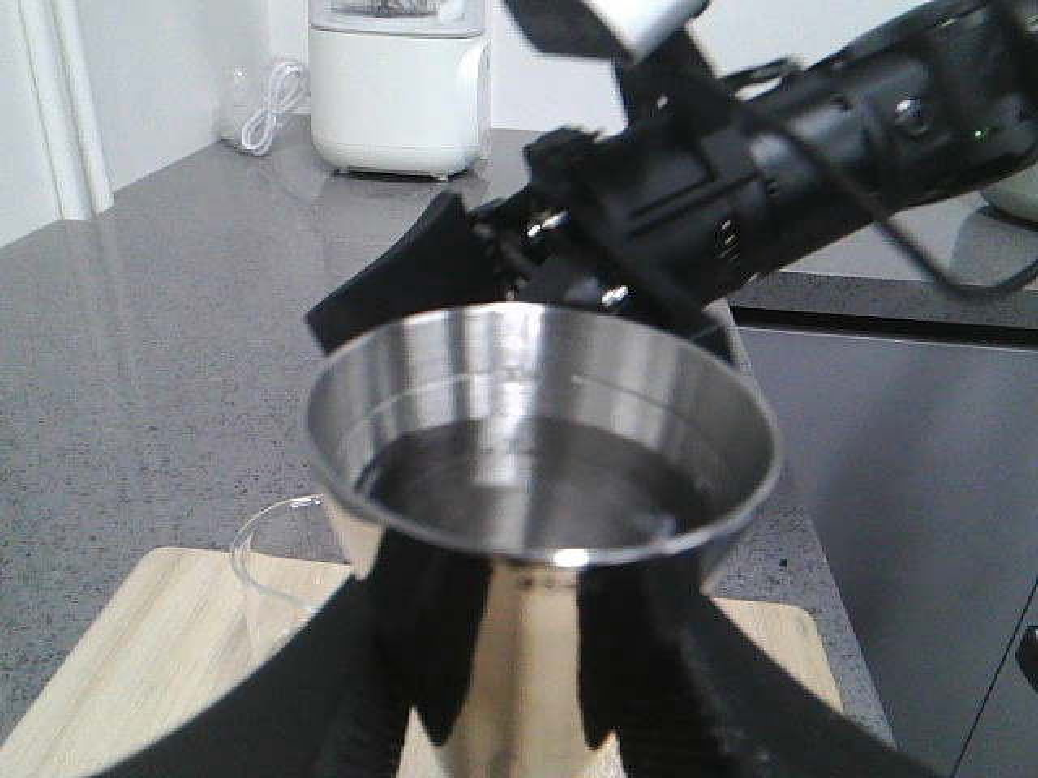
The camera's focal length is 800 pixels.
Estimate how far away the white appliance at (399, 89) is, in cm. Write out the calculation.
Real size ≈ 19.6 cm
Edges: (310, 89), (490, 89)
Apparent size = 490 - 310 = 180 px
Distance = focal length * real size / apparent size = 800 * 19.6 / 180 = 87.1 cm
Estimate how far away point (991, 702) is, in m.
0.977
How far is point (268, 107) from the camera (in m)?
0.952
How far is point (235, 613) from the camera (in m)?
0.301
